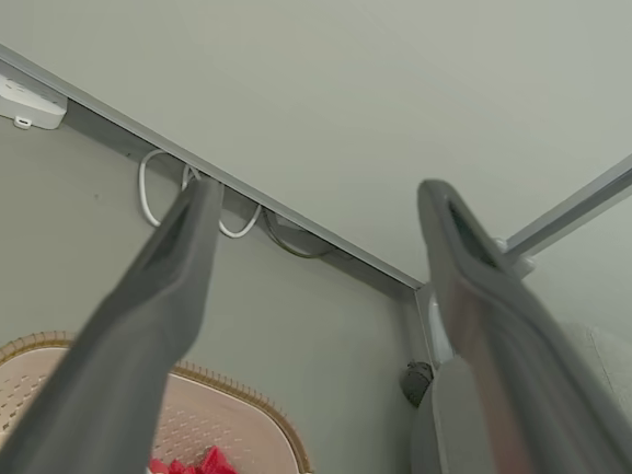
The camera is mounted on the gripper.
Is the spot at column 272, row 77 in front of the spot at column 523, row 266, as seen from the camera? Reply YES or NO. YES
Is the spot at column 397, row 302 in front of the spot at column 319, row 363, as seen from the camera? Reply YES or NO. NO
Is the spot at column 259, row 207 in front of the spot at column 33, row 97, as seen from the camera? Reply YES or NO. NO
